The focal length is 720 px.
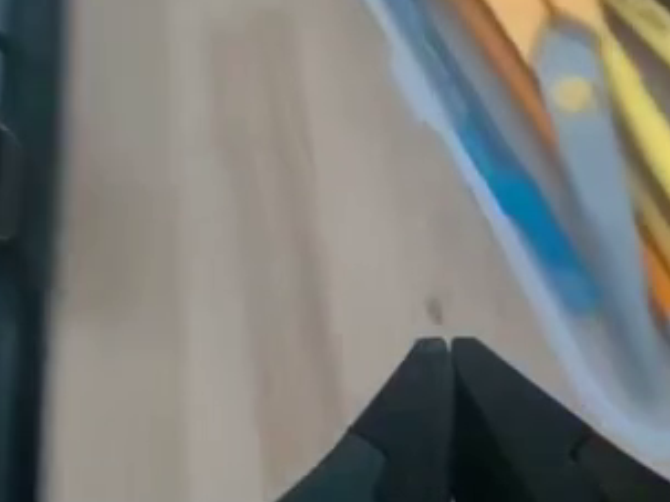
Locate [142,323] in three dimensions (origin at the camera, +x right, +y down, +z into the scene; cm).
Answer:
(-5.9, 2.3, 22.7)

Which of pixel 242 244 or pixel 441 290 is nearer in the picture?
pixel 441 290

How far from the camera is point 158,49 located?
270 mm

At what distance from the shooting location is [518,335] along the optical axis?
18.5cm

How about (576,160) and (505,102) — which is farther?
(505,102)

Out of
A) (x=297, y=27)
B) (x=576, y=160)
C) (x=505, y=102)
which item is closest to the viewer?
(x=576, y=160)

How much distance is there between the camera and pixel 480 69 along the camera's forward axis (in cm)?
21.6

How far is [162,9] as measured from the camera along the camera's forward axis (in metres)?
0.277

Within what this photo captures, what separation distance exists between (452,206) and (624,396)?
7.0 centimetres

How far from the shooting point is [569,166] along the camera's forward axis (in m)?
0.189

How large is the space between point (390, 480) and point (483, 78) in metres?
0.173

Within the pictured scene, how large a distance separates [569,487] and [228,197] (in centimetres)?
18.4

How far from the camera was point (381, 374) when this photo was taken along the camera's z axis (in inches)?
7.65

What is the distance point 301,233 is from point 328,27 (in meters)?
0.076

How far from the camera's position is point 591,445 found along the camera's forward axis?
6.9 cm

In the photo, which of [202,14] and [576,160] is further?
[202,14]

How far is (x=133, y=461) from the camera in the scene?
0.689ft

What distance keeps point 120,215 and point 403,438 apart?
0.194m

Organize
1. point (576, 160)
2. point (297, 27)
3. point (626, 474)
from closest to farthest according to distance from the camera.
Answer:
1. point (626, 474)
2. point (576, 160)
3. point (297, 27)

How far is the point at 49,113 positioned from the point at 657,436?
232 mm

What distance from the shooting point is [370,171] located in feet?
0.719

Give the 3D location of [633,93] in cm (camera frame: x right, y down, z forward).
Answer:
(8.1, -4.2, 18.8)

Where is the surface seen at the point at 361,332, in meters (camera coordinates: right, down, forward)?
(0.008, 0.023, 0.201)
